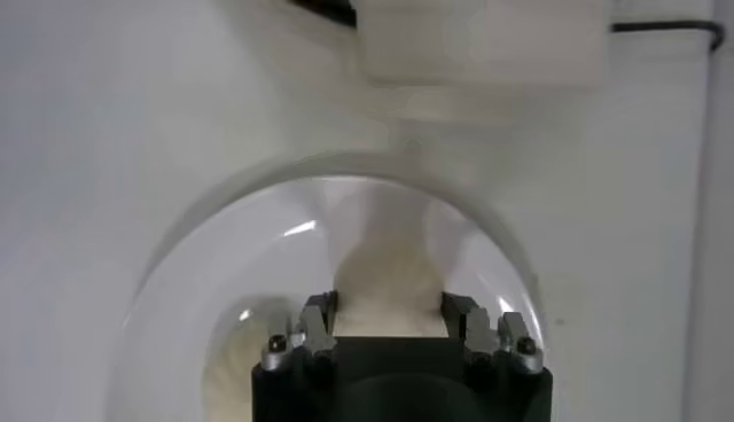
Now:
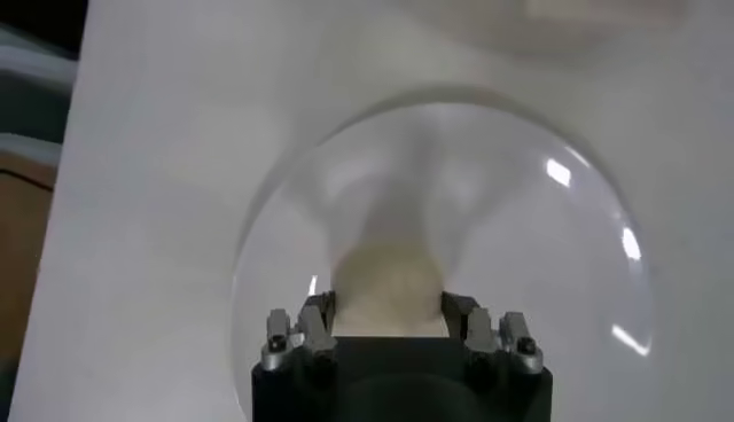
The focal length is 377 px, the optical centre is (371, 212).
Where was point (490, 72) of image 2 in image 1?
[376, 131]
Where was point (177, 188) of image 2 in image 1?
[70, 261]
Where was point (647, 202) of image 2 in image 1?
[537, 244]
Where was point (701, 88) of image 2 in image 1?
[578, 134]
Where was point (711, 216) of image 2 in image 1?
[599, 252]
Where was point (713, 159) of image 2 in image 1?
[596, 199]
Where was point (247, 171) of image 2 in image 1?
[141, 240]
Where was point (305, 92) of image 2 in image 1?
[197, 160]
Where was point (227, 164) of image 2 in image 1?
[121, 234]
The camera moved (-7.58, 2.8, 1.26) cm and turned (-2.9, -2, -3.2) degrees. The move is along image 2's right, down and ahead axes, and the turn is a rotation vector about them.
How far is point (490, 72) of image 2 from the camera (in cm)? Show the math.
Match in image 1: (376, 131)
Lens distortion: small
Corrected for the turn = (376, 131) rotated by (2.9, 2, 3.2) degrees = (394, 111)
Disparity in x = 394 − 490 = -96 px
Pixels from centre = 394 − 371 = 23 px
Depth = (focal length × move right − pixels from centre × move ahead) / disparity = (377 × (-7.58) − 23 × 1.26) / (-96) = (-2857.66 − 28.98) / (-96) = -2886.64 / (-96) = 30.1 cm
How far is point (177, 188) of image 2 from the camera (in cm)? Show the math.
Match in image 1: (70, 261)
Lens distortion: small
Corrected for the turn = (70, 261) rotated by (2.9, 2, 3.2) degrees = (90, 225)
Disparity in x = 90 − 177 = -87 px
Pixels from centre = 90 − 371 = -281 px
Depth = (focal length × move right − pixels from centre × move ahead) / disparity = (377 × (-7.58) − (-281) × 1.26) / (-87) = (-2857.66 − (-354.06)) / (-87) = -2503.6 / (-87) = 28.8 cm
